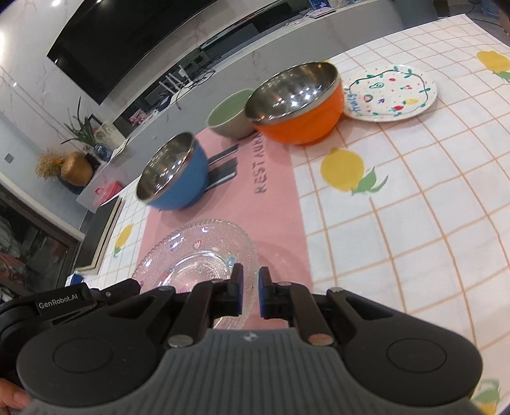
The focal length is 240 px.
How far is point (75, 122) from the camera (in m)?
1.536
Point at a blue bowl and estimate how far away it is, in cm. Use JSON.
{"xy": [172, 180], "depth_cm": 29.1}
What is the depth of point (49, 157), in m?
1.698
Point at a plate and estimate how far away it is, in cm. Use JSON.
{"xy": [392, 93], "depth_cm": 24.6}
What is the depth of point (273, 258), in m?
0.228
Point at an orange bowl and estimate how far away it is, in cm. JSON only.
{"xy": [303, 118], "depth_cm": 22.3}
